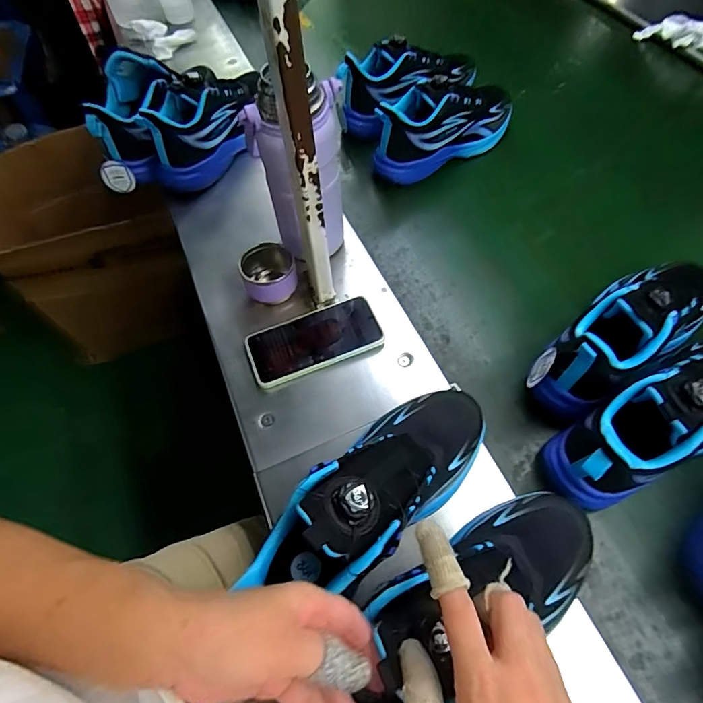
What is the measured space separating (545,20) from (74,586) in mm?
1513

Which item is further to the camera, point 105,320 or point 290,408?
point 105,320

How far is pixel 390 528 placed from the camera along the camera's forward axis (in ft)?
1.067

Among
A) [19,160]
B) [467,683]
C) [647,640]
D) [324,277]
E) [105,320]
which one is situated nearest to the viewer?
[467,683]

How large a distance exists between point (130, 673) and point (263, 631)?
73 millimetres

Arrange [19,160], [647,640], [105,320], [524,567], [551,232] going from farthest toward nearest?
[105,320], [19,160], [551,232], [647,640], [524,567]

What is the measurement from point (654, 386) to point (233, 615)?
39.3 centimetres

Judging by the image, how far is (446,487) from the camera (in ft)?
1.314

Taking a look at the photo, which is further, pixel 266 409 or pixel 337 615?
pixel 266 409

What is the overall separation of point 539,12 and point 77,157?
1268 millimetres

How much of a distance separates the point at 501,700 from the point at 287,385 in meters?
0.362

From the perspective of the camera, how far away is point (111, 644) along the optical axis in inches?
9.03

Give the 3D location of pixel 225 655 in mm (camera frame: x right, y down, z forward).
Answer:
(-64, 156, 224)

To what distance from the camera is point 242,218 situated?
0.670m

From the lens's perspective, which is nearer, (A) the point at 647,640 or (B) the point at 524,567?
(B) the point at 524,567

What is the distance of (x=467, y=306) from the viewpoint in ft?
1.932

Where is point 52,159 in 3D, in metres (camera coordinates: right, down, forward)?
(-0.771, -0.495, 1.125)

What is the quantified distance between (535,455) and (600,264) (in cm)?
31.8

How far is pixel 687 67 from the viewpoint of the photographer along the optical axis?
870 millimetres

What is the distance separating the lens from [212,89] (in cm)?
64.9

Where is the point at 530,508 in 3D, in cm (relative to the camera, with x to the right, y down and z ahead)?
(15.5, 13.6, 37.8)

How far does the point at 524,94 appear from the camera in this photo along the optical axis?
2.746ft

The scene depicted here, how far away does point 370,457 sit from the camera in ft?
1.213
